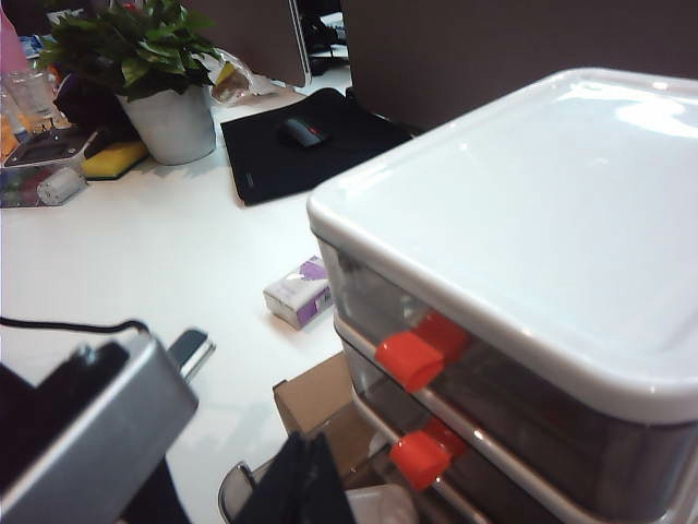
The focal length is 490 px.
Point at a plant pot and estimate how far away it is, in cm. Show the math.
Location: (172, 122)
Edges: (139, 132), (212, 121)
Span in the image = sqrt((212 - 139)^2 + (132 - 121)^2) = 74 px
Actual span: about 12.9 cm
Depth = focal length * actual span / span in the image = 490 * 12.9 / 74 = 85.4 cm
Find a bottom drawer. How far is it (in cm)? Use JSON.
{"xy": [483, 493], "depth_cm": 16.8}
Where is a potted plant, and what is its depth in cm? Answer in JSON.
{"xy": [139, 51], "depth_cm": 75.5}
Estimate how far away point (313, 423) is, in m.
0.288
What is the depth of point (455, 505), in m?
0.181
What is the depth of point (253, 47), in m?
1.238
